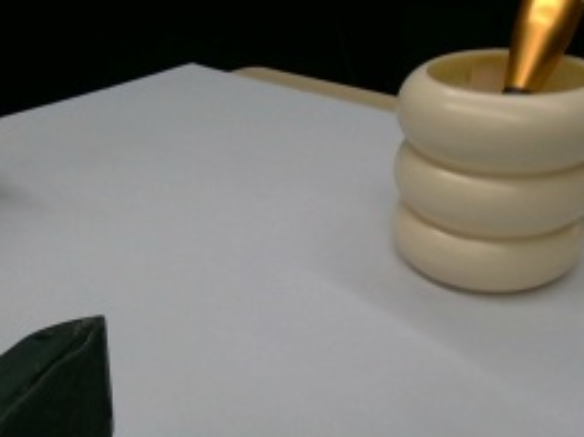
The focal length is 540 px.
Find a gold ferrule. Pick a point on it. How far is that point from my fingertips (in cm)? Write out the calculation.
Where the fingertips would meet: at (344, 328), depth ≈ 11.2 cm
Gold ferrule: at (532, 68), depth ≈ 26.3 cm
Ahead = object depth - fingertip depth = 26.3 - 11.2 = 15.1 cm
Right of the fingertips ≈ 10.4 cm
Down from the fingertips ≈ -11.8 cm
Straight-line distance = √(ahead² + right² + down²) = √(15.1² + 10.4² + (-11.8)²) = 21.8 cm
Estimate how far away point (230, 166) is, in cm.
42.6
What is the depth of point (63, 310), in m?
0.289
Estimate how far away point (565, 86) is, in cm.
27.2
